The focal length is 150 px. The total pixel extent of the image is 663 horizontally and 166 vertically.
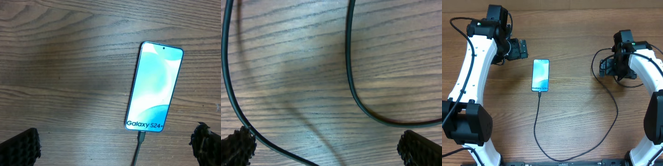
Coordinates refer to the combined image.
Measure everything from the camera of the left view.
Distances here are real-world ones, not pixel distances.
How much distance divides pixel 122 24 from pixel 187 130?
0.240m

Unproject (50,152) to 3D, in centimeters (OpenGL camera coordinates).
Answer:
(-11.0, -12.8, -27.4)

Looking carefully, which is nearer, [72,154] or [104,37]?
[104,37]

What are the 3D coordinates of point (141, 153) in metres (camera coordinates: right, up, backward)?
(0.062, -0.142, -0.299)

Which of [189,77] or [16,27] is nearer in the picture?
[16,27]

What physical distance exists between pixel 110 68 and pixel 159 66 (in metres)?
0.083

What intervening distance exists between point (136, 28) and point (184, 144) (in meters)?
0.252

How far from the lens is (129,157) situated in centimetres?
29.8

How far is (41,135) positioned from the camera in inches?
10.39

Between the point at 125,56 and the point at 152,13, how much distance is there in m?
0.080

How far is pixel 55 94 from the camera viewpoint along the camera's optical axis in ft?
0.818

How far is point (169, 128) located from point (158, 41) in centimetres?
16.9

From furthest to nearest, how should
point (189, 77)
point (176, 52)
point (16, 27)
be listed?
point (189, 77)
point (176, 52)
point (16, 27)

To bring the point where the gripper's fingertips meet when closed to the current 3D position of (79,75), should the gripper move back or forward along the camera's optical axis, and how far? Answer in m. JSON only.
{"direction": "forward", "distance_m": 0.152}

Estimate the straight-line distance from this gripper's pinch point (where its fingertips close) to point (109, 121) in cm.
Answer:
18.1

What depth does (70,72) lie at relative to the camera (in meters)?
0.243

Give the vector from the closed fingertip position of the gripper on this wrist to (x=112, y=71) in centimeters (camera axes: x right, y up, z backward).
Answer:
(0.3, 5.4, -15.6)

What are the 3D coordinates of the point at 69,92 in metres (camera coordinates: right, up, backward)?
(-0.068, -0.015, -0.251)

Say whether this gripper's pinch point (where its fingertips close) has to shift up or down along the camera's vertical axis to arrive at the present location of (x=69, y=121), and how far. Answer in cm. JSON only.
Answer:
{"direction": "down", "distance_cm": 3.3}

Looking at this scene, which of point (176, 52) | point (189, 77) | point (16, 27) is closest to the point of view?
point (16, 27)

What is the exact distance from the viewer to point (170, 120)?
0.945ft

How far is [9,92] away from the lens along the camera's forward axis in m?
0.239

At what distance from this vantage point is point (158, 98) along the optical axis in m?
0.264

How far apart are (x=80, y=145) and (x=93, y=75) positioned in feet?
0.442

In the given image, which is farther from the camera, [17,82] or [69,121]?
[69,121]

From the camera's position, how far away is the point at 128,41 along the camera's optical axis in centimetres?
24.3

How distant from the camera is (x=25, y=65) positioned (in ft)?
0.763
